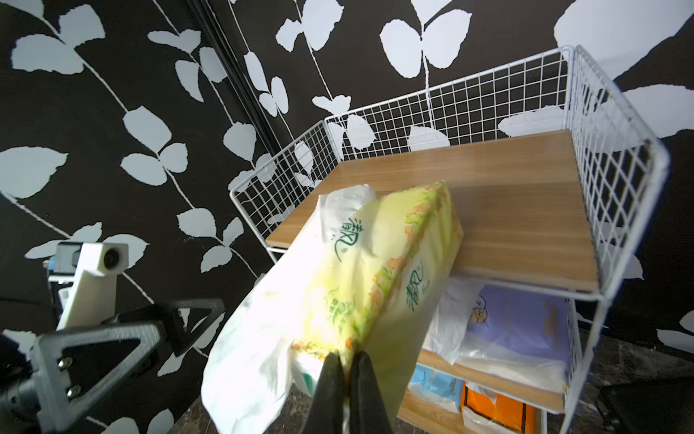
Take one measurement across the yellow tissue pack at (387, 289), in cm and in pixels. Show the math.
Physical size ≈ 6.4 cm
Opposite edges: (320, 265), (435, 307)
Apparent size = √((435 − 320)² + (307 − 265)²) = 122 px
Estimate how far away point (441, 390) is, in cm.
42.2
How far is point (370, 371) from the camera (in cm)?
7.9
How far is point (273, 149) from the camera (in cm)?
76.7
